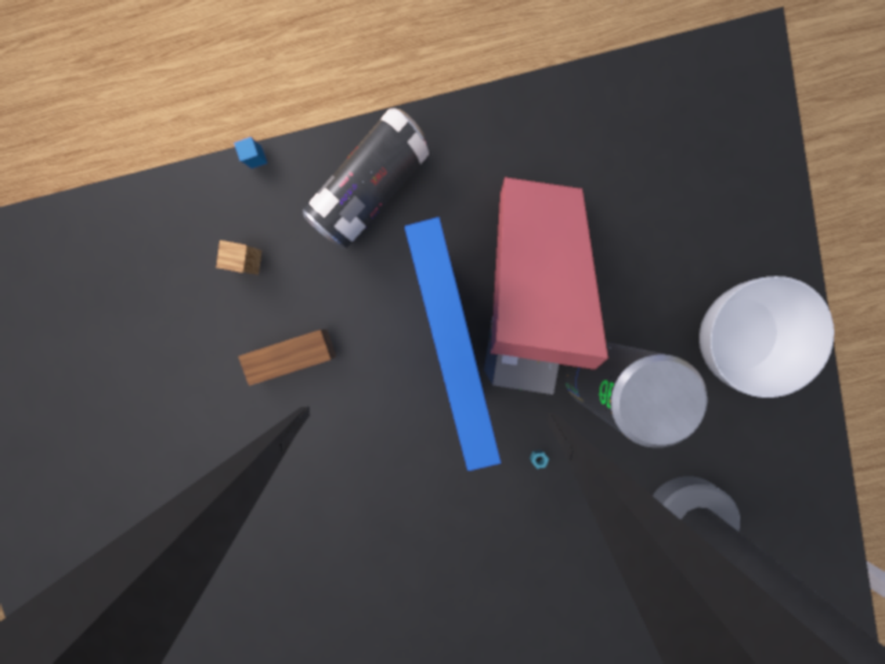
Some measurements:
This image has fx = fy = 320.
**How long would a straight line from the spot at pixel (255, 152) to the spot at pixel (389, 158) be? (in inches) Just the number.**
5.8

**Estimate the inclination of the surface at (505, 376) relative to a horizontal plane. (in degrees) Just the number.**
0

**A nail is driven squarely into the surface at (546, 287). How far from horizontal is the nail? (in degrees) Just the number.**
54

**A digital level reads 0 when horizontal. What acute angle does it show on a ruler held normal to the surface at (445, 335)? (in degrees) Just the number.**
90

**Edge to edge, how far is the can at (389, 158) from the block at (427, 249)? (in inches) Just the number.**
2.6

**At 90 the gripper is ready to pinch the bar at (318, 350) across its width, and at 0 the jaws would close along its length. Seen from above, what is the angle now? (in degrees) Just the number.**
20

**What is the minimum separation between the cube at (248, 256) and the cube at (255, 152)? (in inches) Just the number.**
3.3

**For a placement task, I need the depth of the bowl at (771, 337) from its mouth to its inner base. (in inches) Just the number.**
1.3

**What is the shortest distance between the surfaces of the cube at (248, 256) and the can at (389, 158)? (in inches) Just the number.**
2.7

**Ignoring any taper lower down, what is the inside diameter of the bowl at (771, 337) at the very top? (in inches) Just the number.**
4.5

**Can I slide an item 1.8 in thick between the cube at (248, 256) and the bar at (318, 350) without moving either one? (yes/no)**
yes

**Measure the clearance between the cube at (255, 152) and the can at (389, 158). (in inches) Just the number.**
3.1

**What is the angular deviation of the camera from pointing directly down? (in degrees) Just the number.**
4

